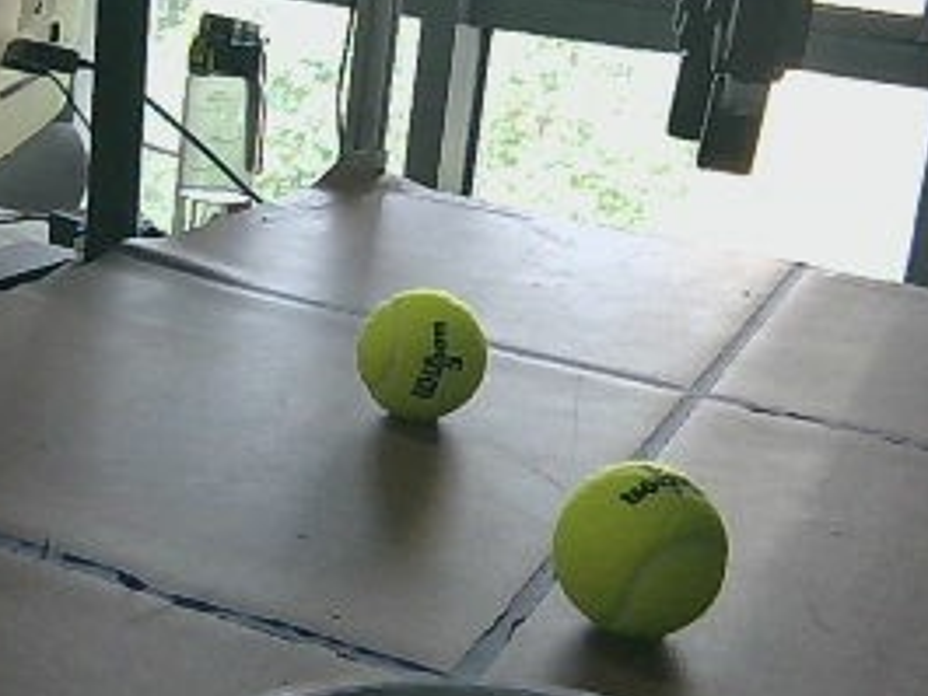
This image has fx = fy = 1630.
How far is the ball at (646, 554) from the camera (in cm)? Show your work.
Real size ≈ 6.5 cm
Opposite edges: (579, 487), (703, 611)
Size in the image = √((703 − 579)² + (611 − 487)²) = 175 px
Distance from the camera = focal length × real size / size in the image = 1630 × 6.5 / 175 = 60.5 cm
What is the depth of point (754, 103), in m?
0.609
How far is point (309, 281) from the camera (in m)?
1.093
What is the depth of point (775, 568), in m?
0.716
